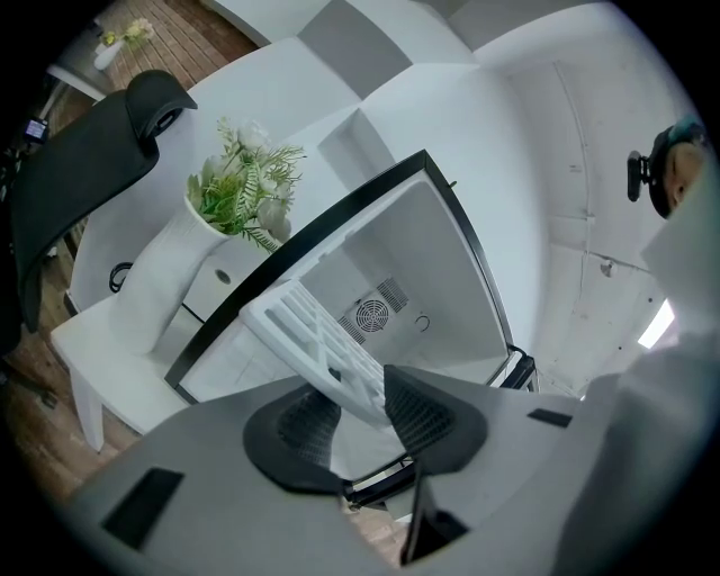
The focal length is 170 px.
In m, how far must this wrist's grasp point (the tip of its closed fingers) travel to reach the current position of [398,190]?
0.17

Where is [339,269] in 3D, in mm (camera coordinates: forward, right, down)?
(368, -47, -35)

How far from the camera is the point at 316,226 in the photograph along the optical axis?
152 mm

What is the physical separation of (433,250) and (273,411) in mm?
268

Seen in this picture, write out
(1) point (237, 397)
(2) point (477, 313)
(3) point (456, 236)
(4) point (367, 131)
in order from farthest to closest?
(4) point (367, 131), (2) point (477, 313), (3) point (456, 236), (1) point (237, 397)

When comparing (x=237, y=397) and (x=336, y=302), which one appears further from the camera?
(x=336, y=302)

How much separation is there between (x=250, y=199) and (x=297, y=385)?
0.573ft

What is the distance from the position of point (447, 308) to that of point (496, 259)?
623 mm

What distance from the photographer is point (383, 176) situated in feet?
0.52

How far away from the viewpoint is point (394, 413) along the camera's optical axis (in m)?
0.09

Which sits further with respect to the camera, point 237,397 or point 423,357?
point 423,357

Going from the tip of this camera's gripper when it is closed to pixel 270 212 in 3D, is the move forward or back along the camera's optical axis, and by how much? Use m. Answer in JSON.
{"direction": "forward", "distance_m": 0.054}

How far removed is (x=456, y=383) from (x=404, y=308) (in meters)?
0.36

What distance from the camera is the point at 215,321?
13.9 cm

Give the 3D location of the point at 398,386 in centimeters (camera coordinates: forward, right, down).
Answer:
(8.1, 2.0, 5.4)

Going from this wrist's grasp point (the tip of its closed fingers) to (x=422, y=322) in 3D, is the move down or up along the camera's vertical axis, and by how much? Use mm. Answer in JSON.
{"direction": "down", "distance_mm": 46}

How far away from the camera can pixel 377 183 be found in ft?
0.52

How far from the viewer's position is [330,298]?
37.2 centimetres

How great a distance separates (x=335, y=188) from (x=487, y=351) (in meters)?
0.68

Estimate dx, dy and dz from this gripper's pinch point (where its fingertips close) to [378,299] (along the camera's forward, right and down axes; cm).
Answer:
(28.5, 3.4, -1.9)

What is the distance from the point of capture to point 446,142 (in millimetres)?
516

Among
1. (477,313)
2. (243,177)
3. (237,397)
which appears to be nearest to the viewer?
(237,397)

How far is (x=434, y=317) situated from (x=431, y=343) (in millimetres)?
70

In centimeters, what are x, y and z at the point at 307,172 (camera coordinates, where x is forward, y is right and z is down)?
(54.2, -19.5, -41.5)

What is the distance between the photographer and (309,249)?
0.15 metres

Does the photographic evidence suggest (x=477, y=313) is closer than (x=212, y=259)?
Yes

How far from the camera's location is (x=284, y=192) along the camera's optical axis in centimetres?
16.8
